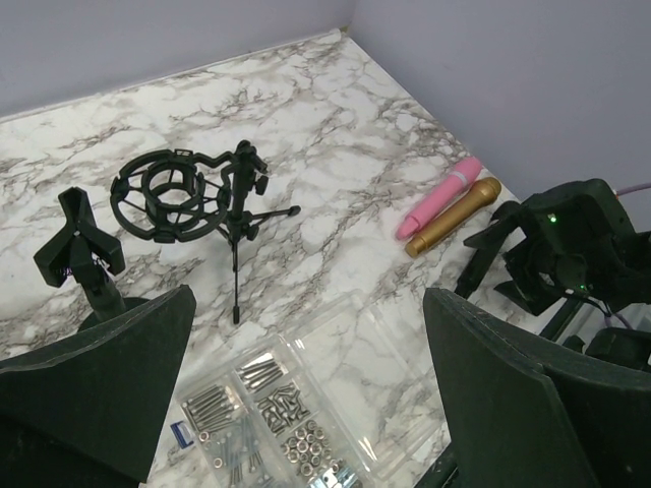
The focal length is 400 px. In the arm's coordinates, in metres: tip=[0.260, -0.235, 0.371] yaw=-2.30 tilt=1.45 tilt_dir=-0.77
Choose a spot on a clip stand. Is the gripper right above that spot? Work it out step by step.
Clip stand: pixel (79, 249)
Going straight down, the gripper lands at: (239, 432)
Error right in the picture: about -0.132 m
Error up in the picture: about 0.079 m
Picture right, in the arm's axes = (cos(yaw), sin(yaw)) = (cos(-2.30), sin(-2.30)) = (-0.666, -0.746)
Picture up, in the arm's axes = (-sin(yaw), cos(yaw)) = (0.746, -0.666)
Move = error right * picture right + error up * picture up = -0.132 * (-0.666, -0.746) + 0.079 * (0.746, -0.666) = (0.147, 0.046) m
Target = tip + move = (0.260, -0.235) + (0.147, 0.046) = (0.407, -0.189) m
Distance to move = sqrt(0.147^2 + 0.046^2) = 0.154 m
Lined up (within 0.02 m)? 0.154 >= 0.02, so no
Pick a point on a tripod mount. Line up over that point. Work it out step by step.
Tripod mount: pixel (153, 210)
Going straight down, the gripper lands at: (239, 432)
Error right in the picture: about -0.102 m
Error up in the picture: about 0.143 m
Picture right, in the arm's axes = (cos(yaw), sin(yaw)) = (cos(-2.30), sin(-2.30)) = (-0.666, -0.746)
Picture up, in the arm's axes = (-sin(yaw), cos(yaw)) = (0.746, -0.666)
Move = error right * picture right + error up * picture up = -0.102 * (-0.666, -0.746) + 0.143 * (0.746, -0.666) = (0.175, -0.019) m
Target = tip + move = (0.260, -0.235) + (0.175, -0.019) = (0.435, -0.254) m
Distance to move = sqrt(0.175^2 + (-0.019)^2) = 0.176 m
Lined up before the move (within 0.02 m)? 0.176 >= 0.02, so no
